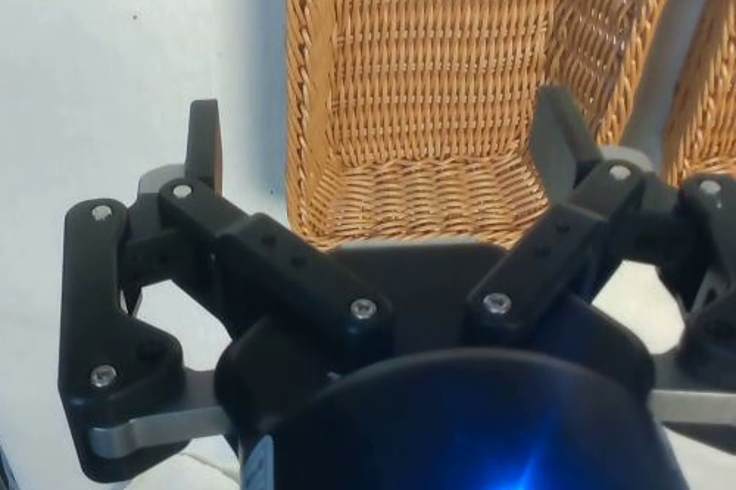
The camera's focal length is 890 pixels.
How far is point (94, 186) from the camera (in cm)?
62.5
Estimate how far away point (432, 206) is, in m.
0.60
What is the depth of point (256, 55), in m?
0.56
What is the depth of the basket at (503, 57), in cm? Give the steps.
Physical size ≈ 19.7 cm
Edges: (287, 57), (644, 57)
Size in the image = 644 - 287 = 357 px
Distance = focal length * physical size / size in the image = 890 * 19.7 / 357 = 49.1 cm
